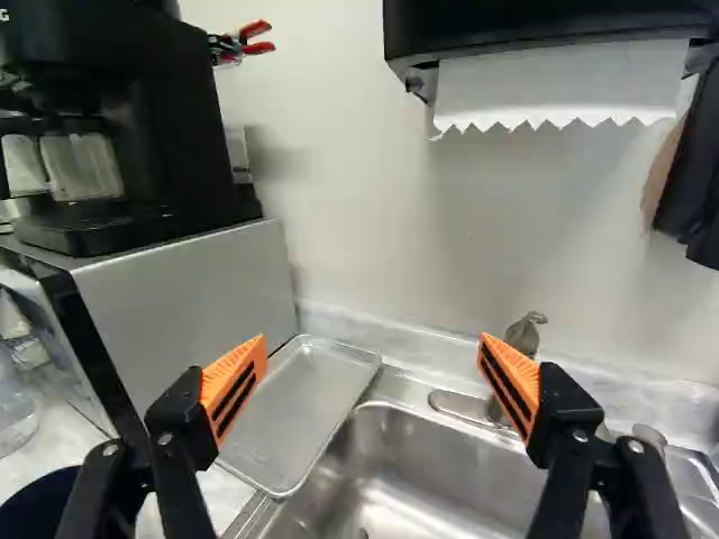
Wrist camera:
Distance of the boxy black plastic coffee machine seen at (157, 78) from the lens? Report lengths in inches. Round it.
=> 13 inches.
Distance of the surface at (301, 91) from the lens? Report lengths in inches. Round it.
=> 21 inches.
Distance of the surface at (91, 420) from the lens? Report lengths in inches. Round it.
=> 19 inches.
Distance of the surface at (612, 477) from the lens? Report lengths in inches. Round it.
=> 4 inches.
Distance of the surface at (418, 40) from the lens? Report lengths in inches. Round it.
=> 10 inches.
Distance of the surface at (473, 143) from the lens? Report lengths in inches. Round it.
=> 17 inches.
